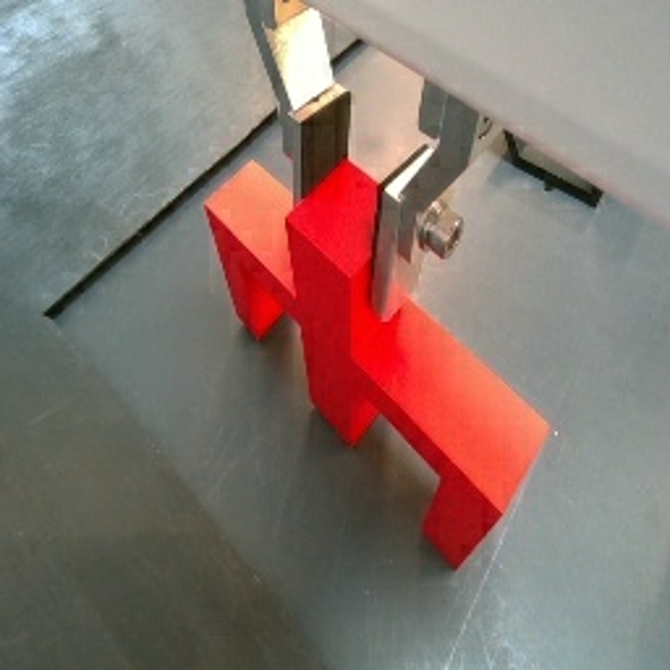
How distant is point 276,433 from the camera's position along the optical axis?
215 millimetres

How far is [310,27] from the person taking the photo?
0.390 ft

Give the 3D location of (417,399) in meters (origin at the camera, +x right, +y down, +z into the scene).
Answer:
(0.032, 0.016, 0.146)

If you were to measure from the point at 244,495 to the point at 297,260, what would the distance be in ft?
0.33

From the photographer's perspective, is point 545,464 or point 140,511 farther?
point 545,464

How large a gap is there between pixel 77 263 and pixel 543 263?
297 millimetres

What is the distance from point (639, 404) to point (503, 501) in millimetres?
136

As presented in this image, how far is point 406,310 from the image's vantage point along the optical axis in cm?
16.1

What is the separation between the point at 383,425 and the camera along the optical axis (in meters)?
0.21

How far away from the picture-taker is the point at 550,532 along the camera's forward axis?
18.6 centimetres

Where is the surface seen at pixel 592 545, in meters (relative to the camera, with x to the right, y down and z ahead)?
(0.120, 0.070, 0.183)

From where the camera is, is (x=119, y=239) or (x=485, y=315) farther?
(x=119, y=239)

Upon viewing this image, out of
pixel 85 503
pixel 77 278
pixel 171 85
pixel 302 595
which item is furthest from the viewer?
pixel 171 85

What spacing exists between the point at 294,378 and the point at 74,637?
0.13 m

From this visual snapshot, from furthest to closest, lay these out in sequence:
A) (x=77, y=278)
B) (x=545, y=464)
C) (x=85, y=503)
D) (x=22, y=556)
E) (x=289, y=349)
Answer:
(x=77, y=278)
(x=289, y=349)
(x=545, y=464)
(x=85, y=503)
(x=22, y=556)

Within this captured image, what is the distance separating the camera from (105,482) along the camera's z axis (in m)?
0.17

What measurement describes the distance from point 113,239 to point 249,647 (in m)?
0.21

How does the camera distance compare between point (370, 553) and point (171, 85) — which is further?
point (171, 85)

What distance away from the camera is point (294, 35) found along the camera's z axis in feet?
0.39

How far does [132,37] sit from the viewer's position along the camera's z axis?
28.0 cm

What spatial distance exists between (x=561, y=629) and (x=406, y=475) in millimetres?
78

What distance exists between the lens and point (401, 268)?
128mm

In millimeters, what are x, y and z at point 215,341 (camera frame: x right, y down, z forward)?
(-66, 2, 243)
